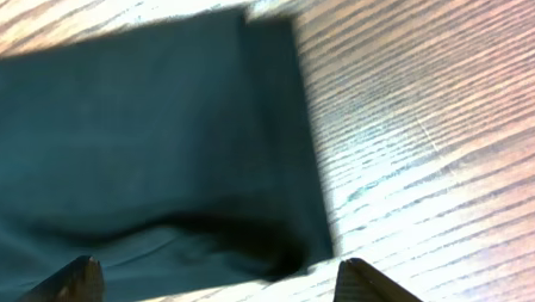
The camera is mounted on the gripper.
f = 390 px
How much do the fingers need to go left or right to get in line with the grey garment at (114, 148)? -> left 5.3 centimetres
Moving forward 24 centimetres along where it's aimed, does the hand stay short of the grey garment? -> no
